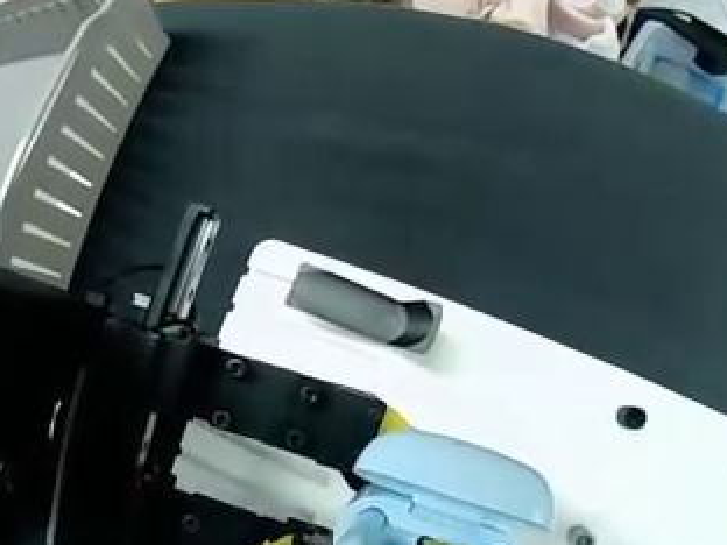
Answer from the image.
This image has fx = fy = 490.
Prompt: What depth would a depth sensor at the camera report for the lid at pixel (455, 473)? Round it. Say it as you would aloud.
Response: Ten centimetres

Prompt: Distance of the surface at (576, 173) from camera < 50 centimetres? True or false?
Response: True

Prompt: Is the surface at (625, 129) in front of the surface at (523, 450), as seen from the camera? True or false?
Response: False

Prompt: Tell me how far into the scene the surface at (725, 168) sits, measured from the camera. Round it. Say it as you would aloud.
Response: Twenty-three centimetres

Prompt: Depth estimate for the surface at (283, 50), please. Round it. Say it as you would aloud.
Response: Twenty-nine centimetres

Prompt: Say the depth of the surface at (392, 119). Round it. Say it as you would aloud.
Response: Twenty-six centimetres

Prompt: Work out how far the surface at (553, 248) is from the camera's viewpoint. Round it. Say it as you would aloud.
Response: Twenty-three centimetres

